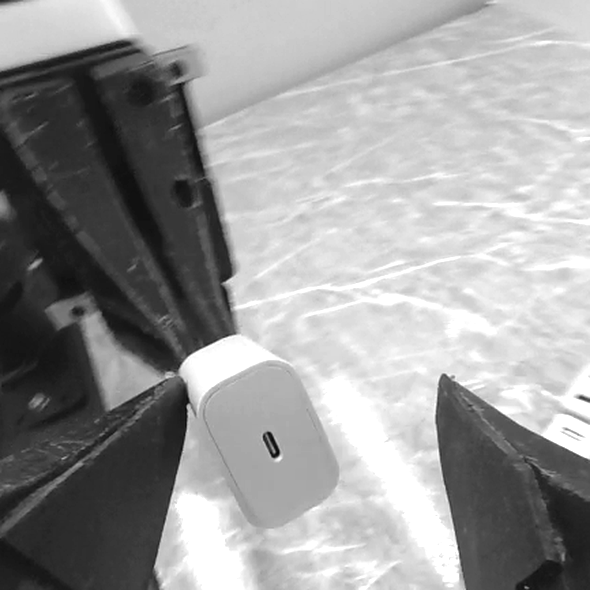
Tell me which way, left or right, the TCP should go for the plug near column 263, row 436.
left
